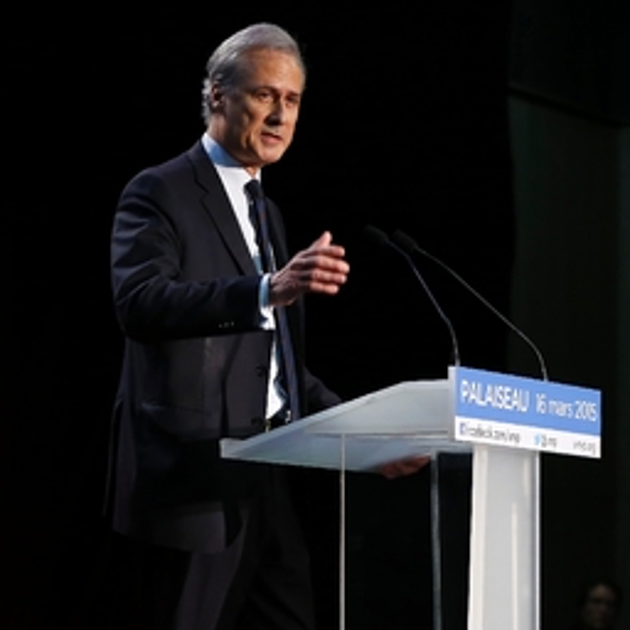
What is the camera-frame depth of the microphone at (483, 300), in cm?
603.1
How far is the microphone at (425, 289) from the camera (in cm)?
594.9
